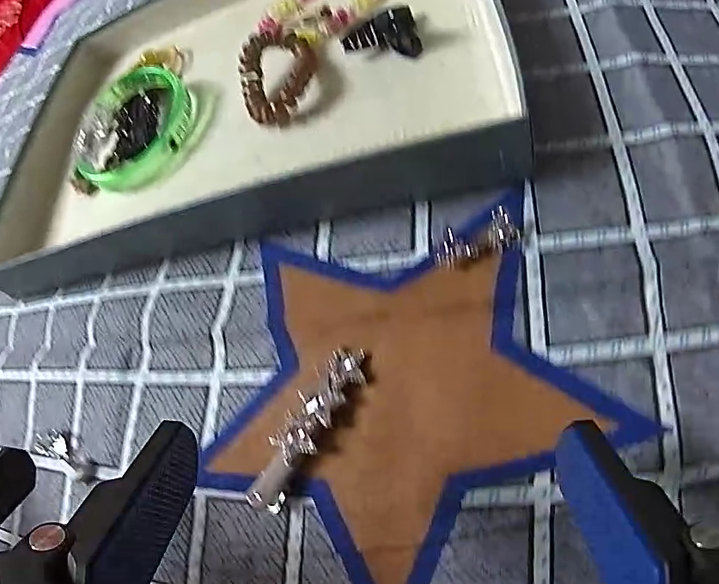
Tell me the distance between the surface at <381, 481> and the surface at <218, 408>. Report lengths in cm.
Around 7.0 centimeters, point to point.
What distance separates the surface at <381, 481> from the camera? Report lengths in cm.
The depth is 15.9 centimeters.
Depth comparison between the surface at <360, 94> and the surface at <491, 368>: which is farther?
The surface at <360, 94> is the farther one.
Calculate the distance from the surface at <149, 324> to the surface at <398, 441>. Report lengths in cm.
I'd say 12.1 centimeters.
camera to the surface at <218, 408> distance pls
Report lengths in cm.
Depth: 19.1 centimeters.
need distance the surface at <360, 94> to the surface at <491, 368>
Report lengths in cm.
Roughly 14.1 centimeters.
